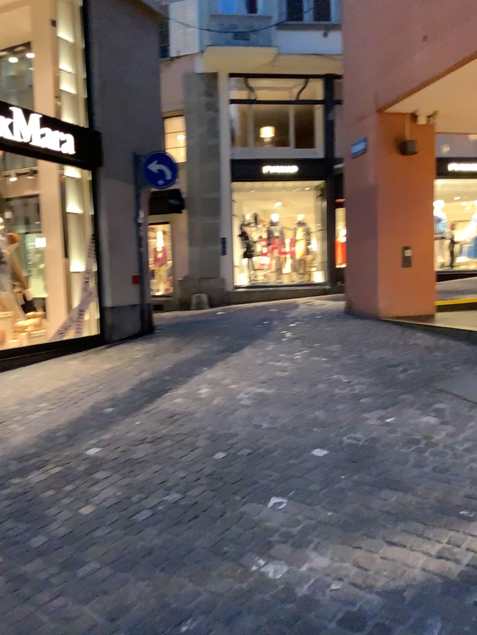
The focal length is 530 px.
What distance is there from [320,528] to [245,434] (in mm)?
1301

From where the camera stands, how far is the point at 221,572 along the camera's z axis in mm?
2068

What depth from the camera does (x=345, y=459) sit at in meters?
3.01

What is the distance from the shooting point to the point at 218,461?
10.3 feet

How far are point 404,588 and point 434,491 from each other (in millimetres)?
769

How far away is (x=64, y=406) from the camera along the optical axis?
4.64 m

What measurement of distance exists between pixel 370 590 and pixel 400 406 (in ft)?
6.93

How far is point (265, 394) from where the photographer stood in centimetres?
447

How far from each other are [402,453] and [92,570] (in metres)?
1.76

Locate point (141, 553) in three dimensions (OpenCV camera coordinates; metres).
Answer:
(-0.41, 1.05, 2.26)

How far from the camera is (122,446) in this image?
11.7ft

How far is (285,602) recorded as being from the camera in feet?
6.06

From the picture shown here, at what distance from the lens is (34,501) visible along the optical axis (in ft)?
9.47

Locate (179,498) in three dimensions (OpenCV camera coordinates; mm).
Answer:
(-304, 977, 2730)

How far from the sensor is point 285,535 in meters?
2.28

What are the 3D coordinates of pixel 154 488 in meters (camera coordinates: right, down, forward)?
(-0.46, 0.98, 2.88)
